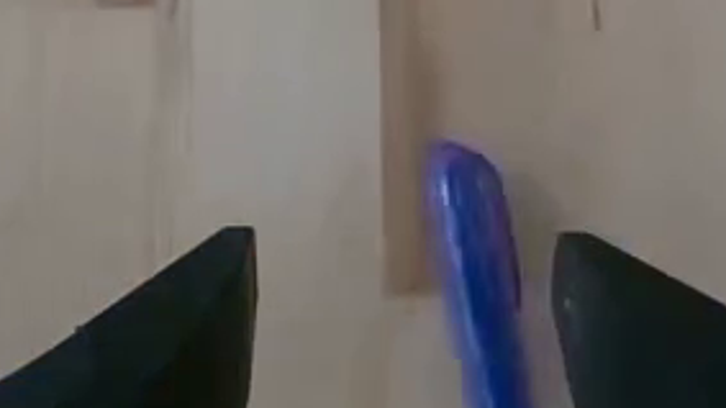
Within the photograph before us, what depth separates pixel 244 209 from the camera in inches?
6.13

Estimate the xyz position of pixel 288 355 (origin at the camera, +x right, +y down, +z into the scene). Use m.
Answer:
(-0.014, 0.027, 0.154)

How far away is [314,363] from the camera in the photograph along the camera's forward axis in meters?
0.155

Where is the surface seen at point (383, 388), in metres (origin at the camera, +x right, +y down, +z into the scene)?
(0.004, 0.033, 0.155)

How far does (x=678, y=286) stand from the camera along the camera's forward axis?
3.57 inches

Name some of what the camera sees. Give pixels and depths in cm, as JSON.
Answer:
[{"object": "thin purple capped plastic marker", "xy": [481, 314], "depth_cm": 14.9}]

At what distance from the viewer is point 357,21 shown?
15.9 centimetres

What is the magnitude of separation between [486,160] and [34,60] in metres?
0.088

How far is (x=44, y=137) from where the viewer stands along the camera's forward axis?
155 mm

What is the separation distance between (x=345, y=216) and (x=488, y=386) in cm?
3.9

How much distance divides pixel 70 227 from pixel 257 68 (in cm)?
4.6

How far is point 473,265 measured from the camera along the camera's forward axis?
0.493 feet

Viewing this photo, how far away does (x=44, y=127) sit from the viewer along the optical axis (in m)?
0.155

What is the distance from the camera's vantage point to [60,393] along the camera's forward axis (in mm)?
63
